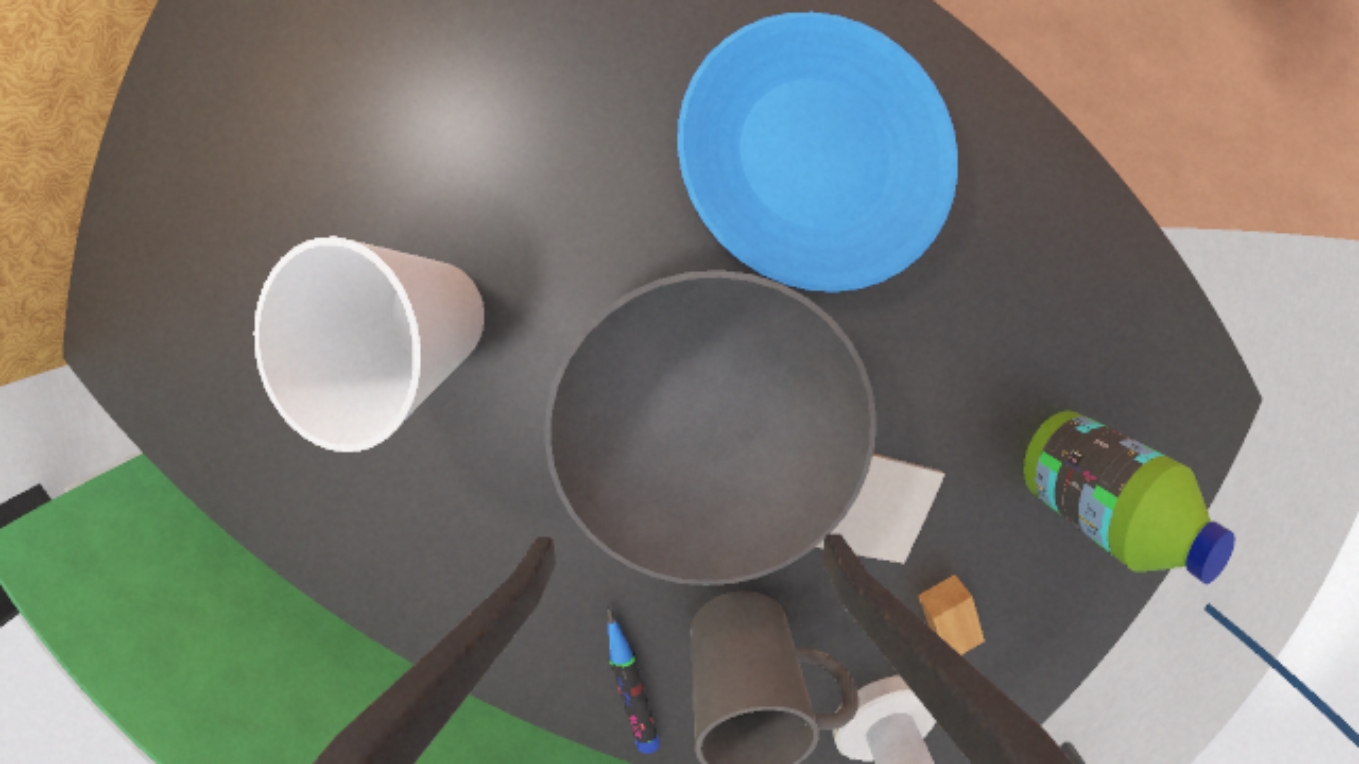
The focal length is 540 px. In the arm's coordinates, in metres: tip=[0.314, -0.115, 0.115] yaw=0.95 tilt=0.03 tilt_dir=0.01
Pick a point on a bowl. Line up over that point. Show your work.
Bowl: pixel (710, 427)
Going straight down, the gripper lands at: (682, 413)
Gap right in the image ≈ 0.015 m
Gap up in the image ≈ -0.009 m
Image right, in the arm's axes = (cos(yaw), sin(yaw)) = (cos(0.95), sin(0.95)) = (0.582, 0.813)
Image up, in the arm's axes = (-sin(yaw), cos(yaw)) = (-0.813, 0.582)
Move = gap right × image right + gap up × image up = 0.015 × (0.582, 0.813) + (-0.009) × (-0.813, 0.582) = (0.016, 0.007) m
New position = tip + move = (0.314, -0.115) + (0.016, 0.007) = (0.330, -0.108) m
Distance to move = √(0.016² + 0.007²) = 0.017 m
Lined up before moving (within 0.02 m)? 0.017 < 0.02, so yes
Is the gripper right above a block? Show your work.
Block: pixel (952, 614)
Going straight down, the gripper lands at: (682, 413)
Gap right in the image ≈ 0.179 m
Gap up in the image ≈ -0.141 m
Image right, in the arm's axes = (cos(yaw), sin(yaw)) = (cos(0.95), sin(0.95)) = (0.582, 0.813)
Image up, in the arm's axes = (-sin(yaw), cos(yaw)) = (-0.813, 0.582)
Move = gap right × image right + gap up × image up = 0.179 × (0.582, 0.813) + (-0.141) × (-0.813, 0.582) = (0.219, 0.063) m
New position = tip + move = (0.314, -0.115) + (0.219, 0.063) = (0.533, -0.052) m
Distance to move = √(0.219² + 0.063²) = 0.228 m
Lined up (within 0.02 m)? 0.228 ≥ 0.02, so no
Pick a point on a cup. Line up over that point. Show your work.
Cup: pixel (359, 338)
Going straight down, the gripper lands at: (682, 413)
Gap right in the image ≈ -0.172 m
Gap up in the image ≈ 0.053 m
Image right, in the arm's axes = (cos(yaw), sin(yaw)) = (cos(0.95), sin(0.95)) = (0.582, 0.813)
Image up, in the arm's axes = (-sin(yaw), cos(yaw)) = (-0.813, 0.582)
Move = gap right × image right + gap up × image up = -0.172 × (0.582, 0.813) + 0.053 × (-0.813, 0.582) = (-0.143, -0.109) m
New position = tip + move = (0.314, -0.115) + (-0.143, -0.109) = (0.171, -0.224) m
Distance to move = √((-0.143)² + (-0.109)²) = 0.180 m
Lined up before moving (within 0.02 m)? 0.180 ≥ 0.02, so no
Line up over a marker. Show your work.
Marker: pixel (631, 688)
Going straight down, the gripper lands at: (682, 413)
Gap right in the image ≈ -0.038 m
Gap up in the image ≈ -0.196 m
Image right, in the arm's axes = (cos(yaw), sin(yaw)) = (cos(0.95), sin(0.95)) = (0.582, 0.813)
Image up, in the arm's axes = (-sin(yaw), cos(yaw)) = (-0.813, 0.582)
Move = gap right × image right + gap up × image up = -0.038 × (0.582, 0.813) + (-0.196) × (-0.813, 0.582) = (0.137, -0.145) m
New position = tip + move = (0.314, -0.115) + (0.137, -0.145) = (0.451, -0.260) m
Distance to move = √(0.137² + (-0.145)²) = 0.199 m
Lined up before moving (within 0.02 m)? 0.199 ≥ 0.02, so no
